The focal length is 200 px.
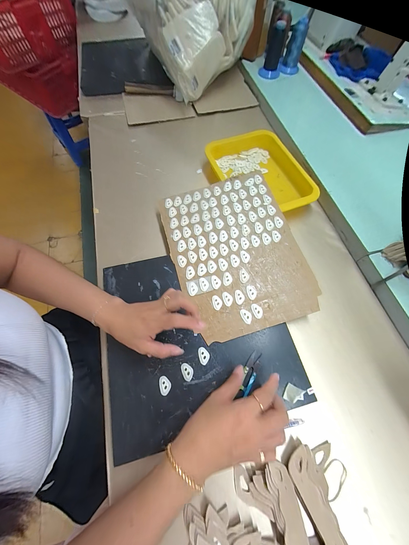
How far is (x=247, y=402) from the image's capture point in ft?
0.80

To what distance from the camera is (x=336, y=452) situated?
0.971 feet

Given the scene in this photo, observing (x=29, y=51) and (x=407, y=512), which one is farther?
(x=29, y=51)

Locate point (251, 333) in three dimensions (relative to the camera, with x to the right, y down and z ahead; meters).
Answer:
(0.080, 0.103, 0.338)

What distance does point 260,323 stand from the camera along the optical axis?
0.34 m

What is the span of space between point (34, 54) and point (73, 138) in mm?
588

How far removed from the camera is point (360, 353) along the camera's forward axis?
35.6cm

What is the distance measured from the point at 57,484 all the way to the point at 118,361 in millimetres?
195

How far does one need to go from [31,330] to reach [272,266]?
1.183ft

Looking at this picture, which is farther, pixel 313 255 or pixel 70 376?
pixel 313 255

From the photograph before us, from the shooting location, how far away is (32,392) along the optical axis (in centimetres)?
19.7

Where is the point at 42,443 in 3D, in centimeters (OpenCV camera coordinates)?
(-15.9, 16.8, 19.6)

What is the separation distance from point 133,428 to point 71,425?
10.1 centimetres

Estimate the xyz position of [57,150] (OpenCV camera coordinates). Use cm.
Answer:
(-112.0, -92.7, 152.1)

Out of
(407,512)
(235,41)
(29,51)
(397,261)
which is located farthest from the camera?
(29,51)

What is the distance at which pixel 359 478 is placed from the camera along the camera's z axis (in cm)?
28.5

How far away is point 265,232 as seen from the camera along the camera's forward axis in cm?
39.8

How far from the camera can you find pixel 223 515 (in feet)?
0.87

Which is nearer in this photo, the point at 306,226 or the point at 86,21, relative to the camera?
the point at 306,226

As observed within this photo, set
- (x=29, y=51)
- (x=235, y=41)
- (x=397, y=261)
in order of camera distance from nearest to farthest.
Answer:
(x=397, y=261) → (x=235, y=41) → (x=29, y=51)

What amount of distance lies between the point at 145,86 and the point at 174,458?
88.0 cm

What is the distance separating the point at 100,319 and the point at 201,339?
0.525 feet

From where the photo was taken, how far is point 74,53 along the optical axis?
90.7cm
